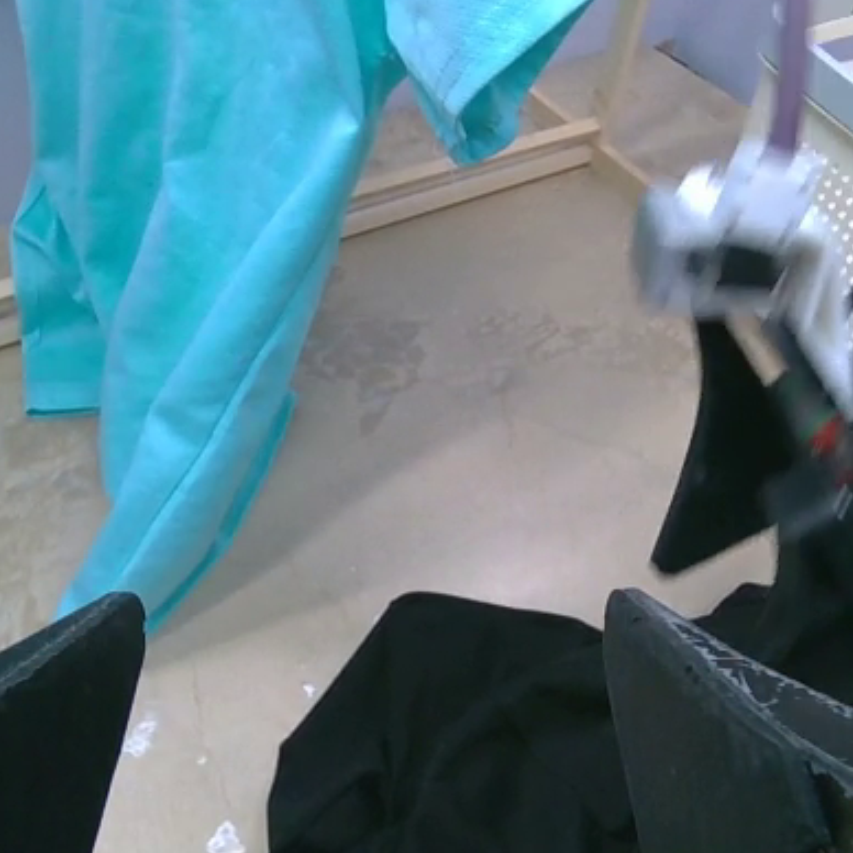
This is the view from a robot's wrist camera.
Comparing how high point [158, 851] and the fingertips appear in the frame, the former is lower.
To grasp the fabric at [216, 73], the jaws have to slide left.
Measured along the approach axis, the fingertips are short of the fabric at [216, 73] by 29.2 centimeters.
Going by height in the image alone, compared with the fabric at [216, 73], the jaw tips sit lower.
